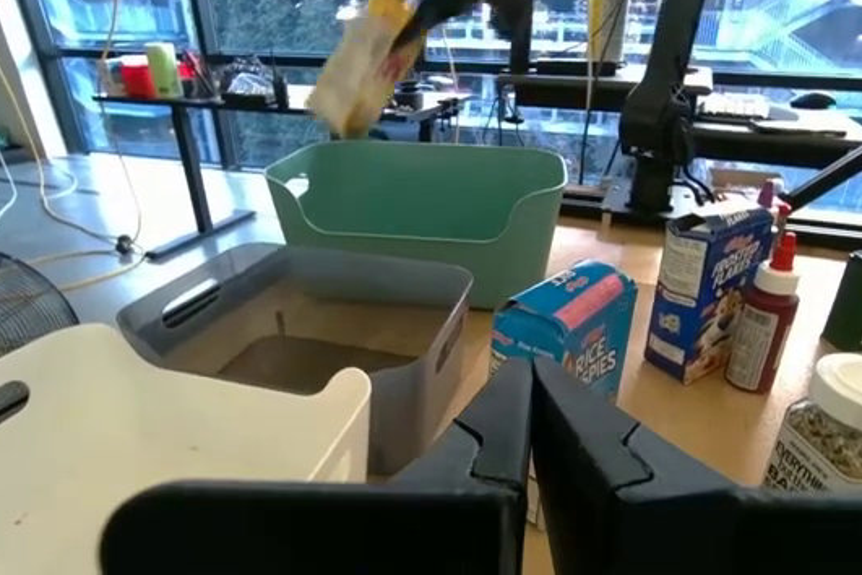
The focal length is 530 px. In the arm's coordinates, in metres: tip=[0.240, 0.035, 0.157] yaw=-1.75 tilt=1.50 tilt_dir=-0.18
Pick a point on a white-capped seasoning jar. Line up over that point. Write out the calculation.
White-capped seasoning jar: at (853, 431)
Spot straight below the gripper: below the image
Gap right in the image ≈ 0.149 m
Gap up in the image ≈ 0.082 m
Image right, in the arm's axes = (cos(yaw), sin(yaw)) = (cos(-1.75), sin(-1.75)) = (-0.178, -0.984)
Image up, in the arm's axes = (-sin(yaw), cos(yaw)) = (0.984, -0.178)
Move = gap right * image right + gap up * image up = 0.149 * (-0.178, -0.984) + 0.082 * (0.984, -0.178) = (0.054, -0.161) m
Goal = tip + move = (0.240, 0.035) + (0.054, -0.161) = (0.294, -0.126) m
Distance to move = sqrt(0.054^2 + (-0.161)^2) = 0.170 m
Lined up to begin with (within 0.02 m)? 0.170 >= 0.02, so no
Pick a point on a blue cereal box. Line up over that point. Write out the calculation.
Blue cereal box: at (719, 239)
Spot straight below the gripper: below the image
Gap right in the image ≈ 0.154 m
Gap up in the image ≈ 0.243 m
Image right, in the arm's axes = (cos(yaw), sin(yaw)) = (cos(-1.75), sin(-1.75)) = (-0.178, -0.984)
Image up, in the arm's axes = (-sin(yaw), cos(yaw)) = (0.984, -0.178)
Move = gap right * image right + gap up * image up = 0.154 * (-0.178, -0.984) + 0.243 * (0.984, -0.178) = (0.212, -0.195) m
Goal = tip + move = (0.240, 0.035) + (0.212, -0.195) = (0.452, -0.160) m
Distance to move = sqrt(0.212^2 + (-0.195)^2) = 0.288 m
Lined up to begin with (within 0.02 m)? 0.288 >= 0.02, so no
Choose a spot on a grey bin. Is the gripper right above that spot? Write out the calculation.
Grey bin: at (283, 314)
Spot straight below the gripper: below the image
Gap right in the image ≈ -0.170 m
Gap up in the image ≈ 0.304 m
Image right, in the arm's axes = (cos(yaw), sin(yaw)) = (cos(-1.75), sin(-1.75)) = (-0.178, -0.984)
Image up, in the arm's axes = (-sin(yaw), cos(yaw)) = (0.984, -0.178)
Move = gap right * image right + gap up * image up = -0.170 * (-0.178, -0.984) + 0.304 * (0.984, -0.178) = (0.329, 0.113) m
Goal = tip + move = (0.240, 0.035) + (0.329, 0.113) = (0.569, 0.148) m
Distance to move = sqrt(0.329^2 + 0.113^2) = 0.348 m
Lined up (within 0.02 m)? 0.348 >= 0.02, so no
